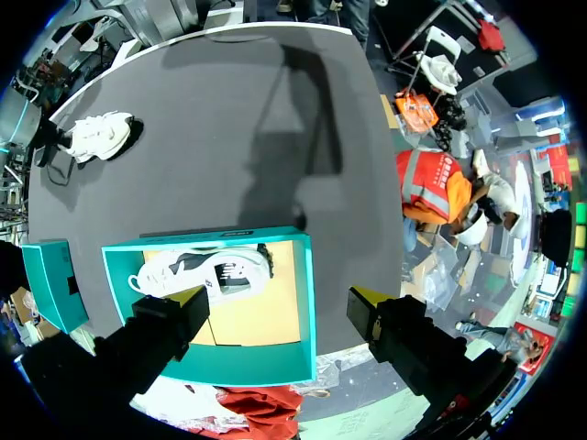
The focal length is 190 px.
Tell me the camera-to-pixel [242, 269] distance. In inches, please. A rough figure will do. Roughly 13 inches.
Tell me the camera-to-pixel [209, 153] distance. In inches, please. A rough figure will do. Roughly 15 inches.
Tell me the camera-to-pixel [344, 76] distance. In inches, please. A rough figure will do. Roughly 16 inches.
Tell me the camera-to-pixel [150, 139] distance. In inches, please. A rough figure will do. Roughly 14 inches.
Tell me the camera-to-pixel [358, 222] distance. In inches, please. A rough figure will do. Roughly 16 inches.
